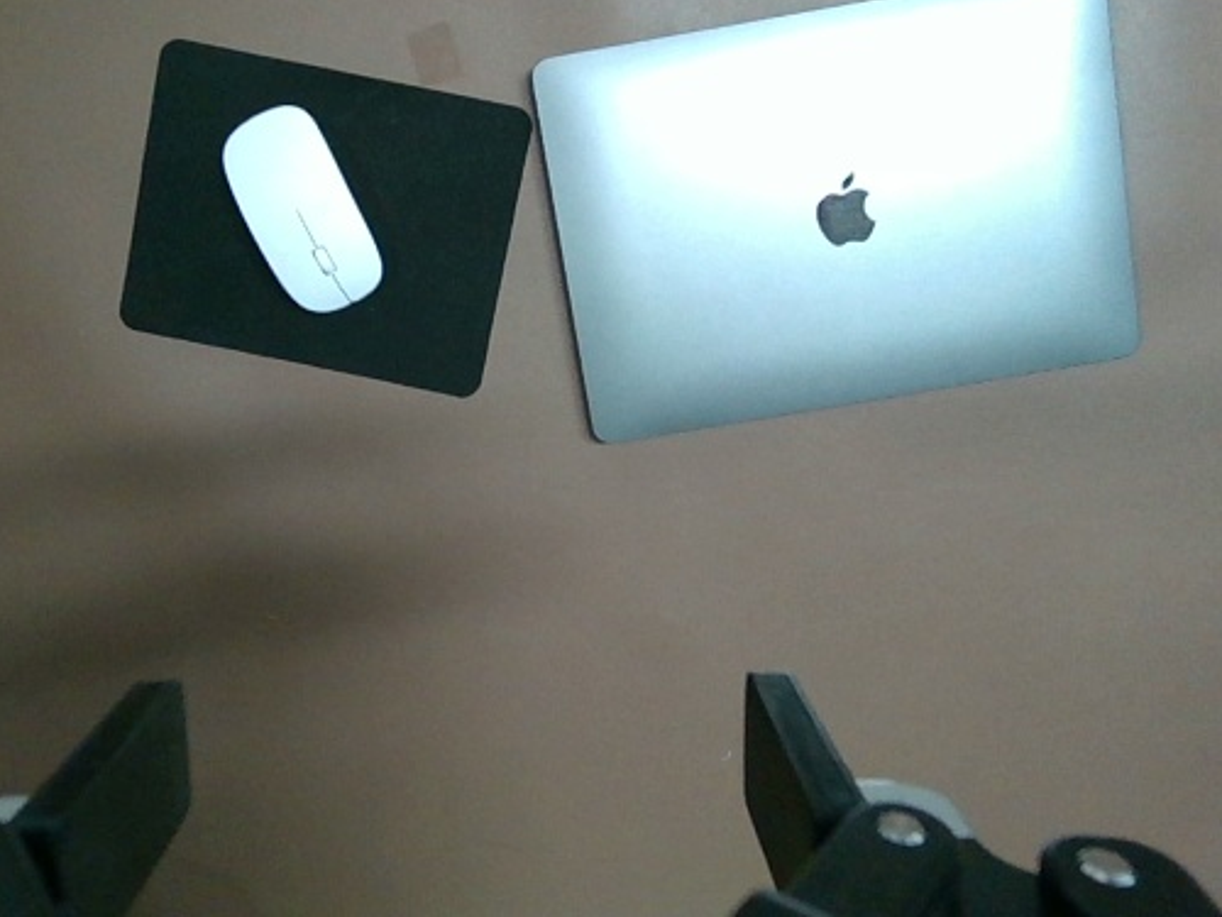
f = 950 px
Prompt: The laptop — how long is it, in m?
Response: 0.30 m

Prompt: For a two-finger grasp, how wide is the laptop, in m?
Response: 0.21 m

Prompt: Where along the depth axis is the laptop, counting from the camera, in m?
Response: 0.51 m

